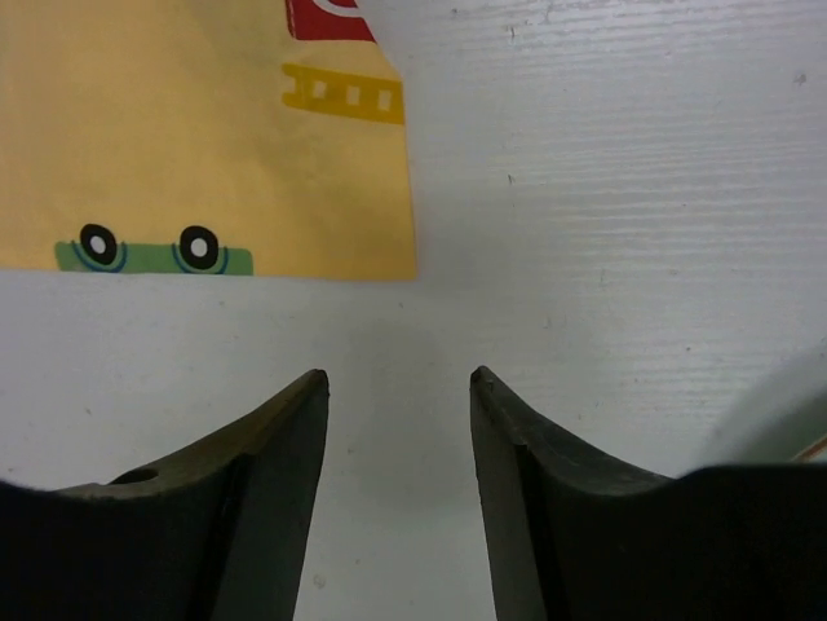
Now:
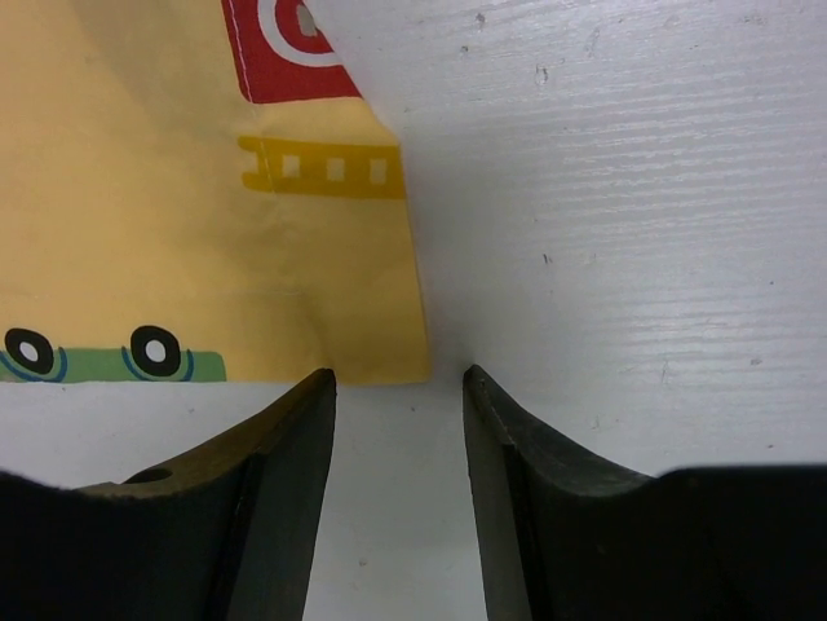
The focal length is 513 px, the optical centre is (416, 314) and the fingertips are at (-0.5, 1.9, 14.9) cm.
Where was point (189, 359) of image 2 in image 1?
[225, 254]
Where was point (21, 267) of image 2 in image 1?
[101, 171]
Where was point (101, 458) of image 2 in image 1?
[143, 347]
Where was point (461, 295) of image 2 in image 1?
[444, 206]
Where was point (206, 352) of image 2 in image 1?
[239, 249]
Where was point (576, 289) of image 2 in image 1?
[534, 205]
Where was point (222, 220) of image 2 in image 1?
[264, 130]
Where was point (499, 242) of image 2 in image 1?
[474, 163]
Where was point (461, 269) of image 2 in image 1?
[444, 185]
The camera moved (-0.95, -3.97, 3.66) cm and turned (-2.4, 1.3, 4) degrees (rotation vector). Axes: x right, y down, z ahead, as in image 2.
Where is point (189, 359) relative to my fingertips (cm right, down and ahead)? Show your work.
Same point in image 1: (225, 254)
Lens distortion: small
Corrected for the turn = (225, 254) rotated by (2.4, -1.3, -4) degrees = (206, 246)
Parallax in y = 246 - 359 = -113 px
Pixels from centre = 246 - 314 = -68 px
Depth = (focal length × move down - pixels from centre × move ahead) / parallax = (513 × (-3.97) - (-68) × 3.66) / (-113) = (-2036.61 - (-248.88)) / (-113) = -1787.73 / (-113) = 15.8 cm
Right of the camera = (x - centre x) × depth / focal length = (189 - 416) × 15.8 / 513 = -7.0 cm
Down from the camera = (y - centre y) × depth / focal length = (359 - 314) × 15.8 / 513 = 1.4 cm
Offset = (right, down, depth) - fingertips = (-7.0, 1.4, 15.8) - (-0.5, 1.9, 14.9) = (-6.5, -0.5, 0.9) cm
Is that point where the fingertips would close? no
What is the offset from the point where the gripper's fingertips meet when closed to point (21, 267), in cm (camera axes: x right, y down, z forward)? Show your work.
Same point in image 1: (101, 171)
Lens distortion: small
Corrected for the turn = (101, 171) rotated by (2.4, -1.3, -4) degrees = (71, 169)
Parallax in y = 169 - 267 = -98 px
Pixels from centre = 169 - 314 = -145 px
Depth = (focal length × move down - pixels from centre × move ahead) / parallax = (513 × (-3.97) - (-145) × 3.66) / (-98) = (-2036.61 - (-530.7)) / (-98) = -1505.91 / (-98) = 15.4 cm
Right of the camera = (x - centre x) × depth / focal length = (21 - 416) × 15.4 / 513 = -11.9 cm
Down from the camera = (y - centre y) × depth / focal length = (267 - 314) × 15.4 / 513 = -1.4 cm
Offset = (right, down, depth) - fingertips = (-11.9, -1.4, 15.4) - (-0.5, 1.9, 14.9) = (-11.4, -3.3, 0.5) cm
Is that point where the fingertips would close? no
